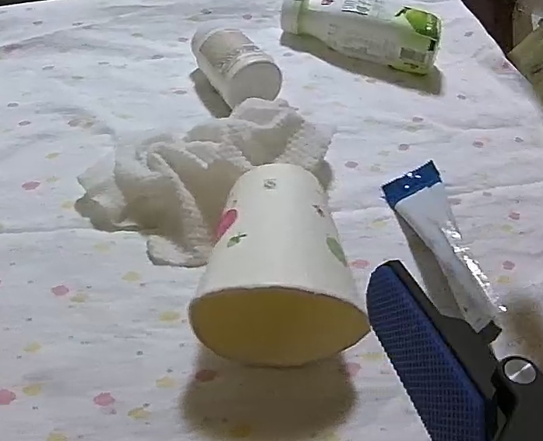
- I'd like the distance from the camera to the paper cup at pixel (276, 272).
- 7.6 inches
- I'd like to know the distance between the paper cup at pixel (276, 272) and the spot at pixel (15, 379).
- 5.5 inches
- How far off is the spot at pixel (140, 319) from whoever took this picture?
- 9.4 inches
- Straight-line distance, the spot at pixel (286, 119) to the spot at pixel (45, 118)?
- 7.3 inches
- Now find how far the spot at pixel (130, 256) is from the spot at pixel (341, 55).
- 11.2 inches
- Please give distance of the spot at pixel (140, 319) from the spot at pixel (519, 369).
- 7.8 inches
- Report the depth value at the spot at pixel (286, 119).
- 11.4 inches
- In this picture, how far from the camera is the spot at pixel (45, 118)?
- 13.0 inches
